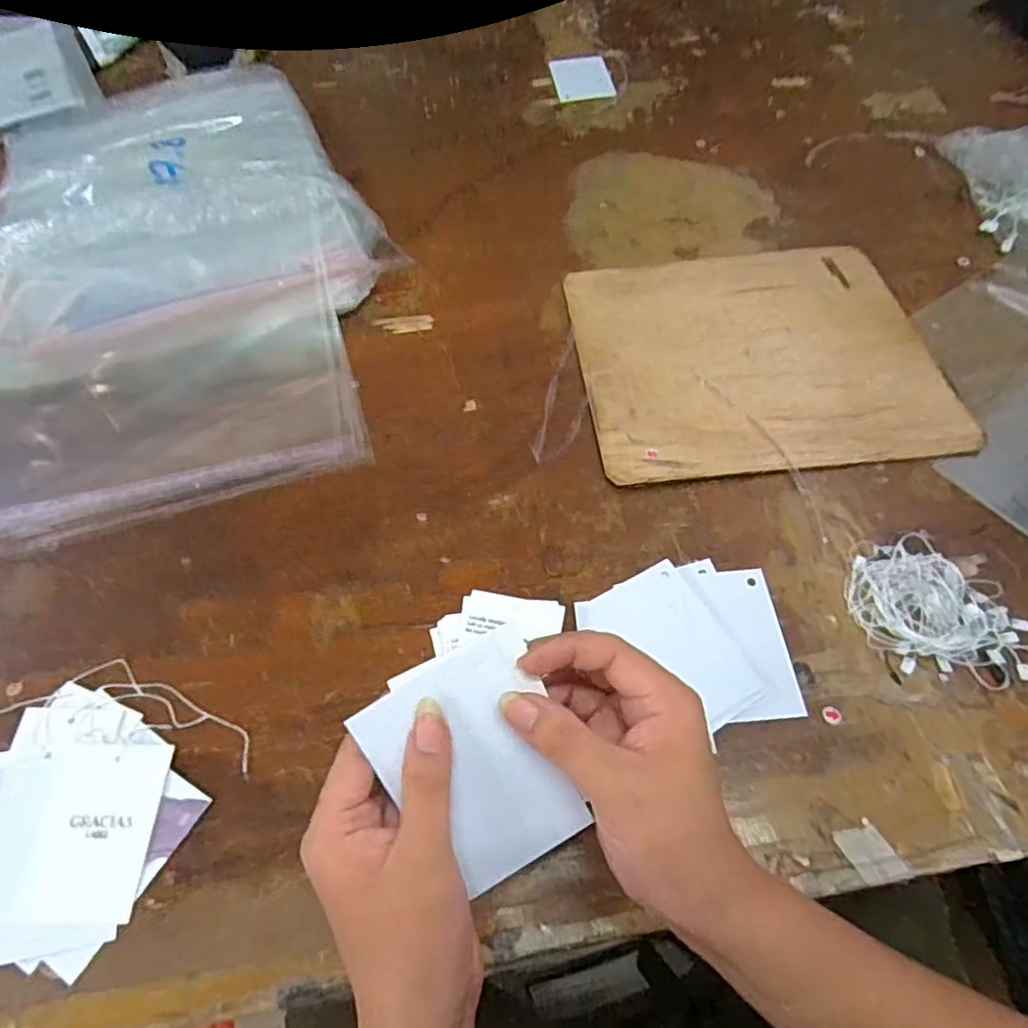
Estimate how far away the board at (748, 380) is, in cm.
54.6
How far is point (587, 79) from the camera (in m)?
0.809
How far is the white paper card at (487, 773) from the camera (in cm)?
28.5
